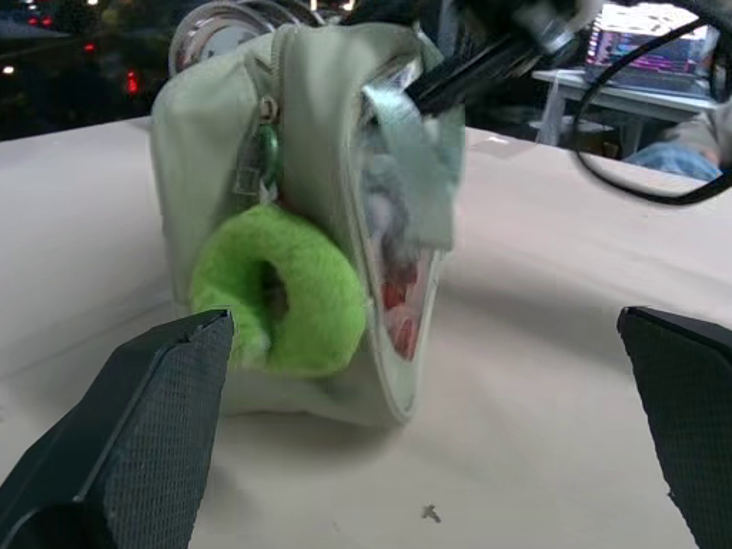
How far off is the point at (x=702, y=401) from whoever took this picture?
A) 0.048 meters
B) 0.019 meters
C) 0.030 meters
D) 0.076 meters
D
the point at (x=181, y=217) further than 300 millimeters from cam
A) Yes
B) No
B
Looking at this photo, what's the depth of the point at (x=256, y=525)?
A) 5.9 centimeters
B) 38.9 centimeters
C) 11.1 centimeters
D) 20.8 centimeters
D
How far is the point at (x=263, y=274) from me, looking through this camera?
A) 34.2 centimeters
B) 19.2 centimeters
B
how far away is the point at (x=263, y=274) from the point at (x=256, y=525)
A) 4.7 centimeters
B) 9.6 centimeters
B
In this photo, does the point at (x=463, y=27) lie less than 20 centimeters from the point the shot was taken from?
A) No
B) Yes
A
